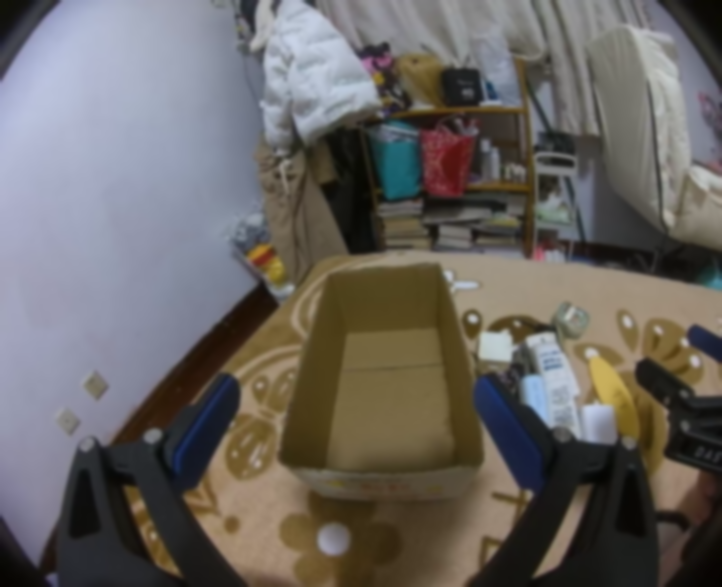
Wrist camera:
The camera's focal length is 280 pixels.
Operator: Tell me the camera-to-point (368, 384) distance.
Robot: 12.9 inches
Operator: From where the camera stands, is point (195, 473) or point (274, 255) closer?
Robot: point (195, 473)
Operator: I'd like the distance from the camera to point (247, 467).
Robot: 10.4 inches
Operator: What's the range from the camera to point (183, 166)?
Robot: 35.2 inches
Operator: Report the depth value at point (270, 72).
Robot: 27.5 inches
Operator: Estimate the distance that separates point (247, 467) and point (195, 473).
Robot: 10.4 inches
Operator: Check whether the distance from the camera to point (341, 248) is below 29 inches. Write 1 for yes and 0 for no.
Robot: 0
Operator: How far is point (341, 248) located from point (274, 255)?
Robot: 11.8 inches
